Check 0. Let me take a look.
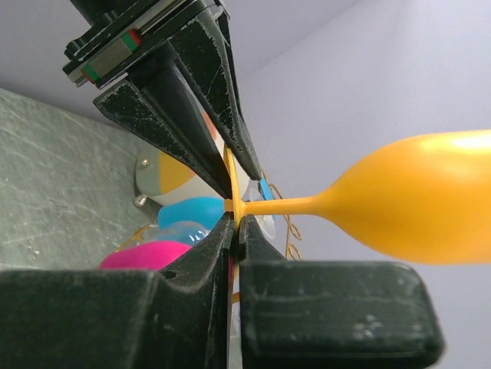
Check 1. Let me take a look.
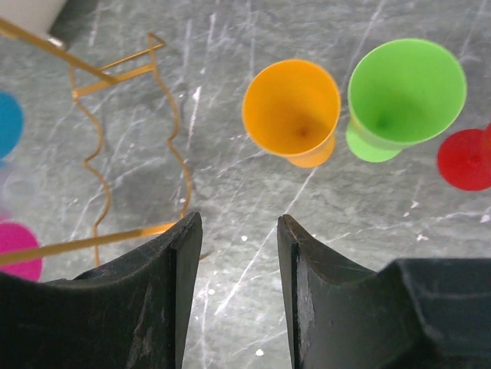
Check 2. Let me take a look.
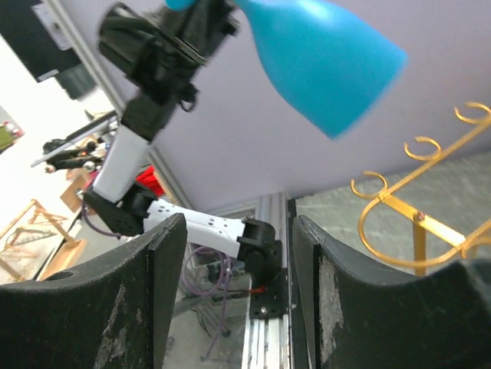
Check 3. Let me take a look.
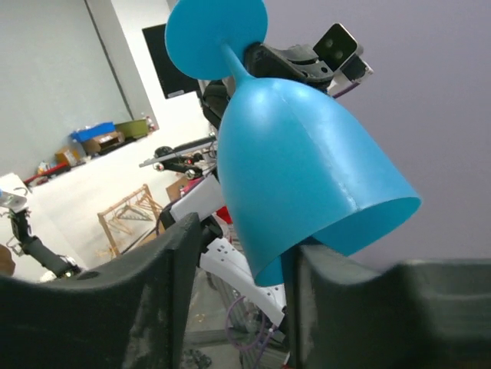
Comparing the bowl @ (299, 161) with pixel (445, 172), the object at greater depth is pixel (445, 172).
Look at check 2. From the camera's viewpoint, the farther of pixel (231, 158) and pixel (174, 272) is pixel (231, 158).
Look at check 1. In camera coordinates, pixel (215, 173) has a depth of 449 millimetres.
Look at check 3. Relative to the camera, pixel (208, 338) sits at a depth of 1053 millimetres.
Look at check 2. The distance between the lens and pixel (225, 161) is 848 millimetres.
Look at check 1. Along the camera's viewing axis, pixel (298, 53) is 423 millimetres out.
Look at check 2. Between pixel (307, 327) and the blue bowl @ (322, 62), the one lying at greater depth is the blue bowl @ (322, 62).
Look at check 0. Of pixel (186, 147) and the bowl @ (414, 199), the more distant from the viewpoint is pixel (186, 147).
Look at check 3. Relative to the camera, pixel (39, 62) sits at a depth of 2390 millimetres.
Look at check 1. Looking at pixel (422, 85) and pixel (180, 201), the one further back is pixel (180, 201).
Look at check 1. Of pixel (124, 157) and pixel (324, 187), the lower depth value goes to pixel (324, 187).
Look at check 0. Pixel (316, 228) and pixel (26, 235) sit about 620 millimetres from each other.
